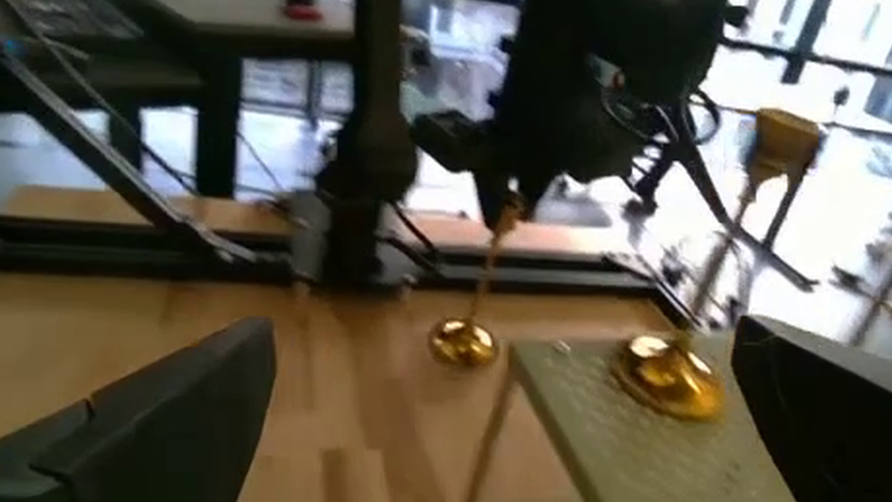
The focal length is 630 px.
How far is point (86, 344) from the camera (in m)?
0.51
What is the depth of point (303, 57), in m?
1.09
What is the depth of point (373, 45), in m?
0.57
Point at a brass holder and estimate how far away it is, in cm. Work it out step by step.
Location: (664, 375)
Endpoints: (640, 337), (694, 419)
Size in pixels = sqrt((694 - 640)^2 + (419 - 337)^2) = 98 px
Actual size: about 5.8 cm
Depth = focal length * actual size / size in pixels = 630 * 5.8 / 98 = 37.3 cm
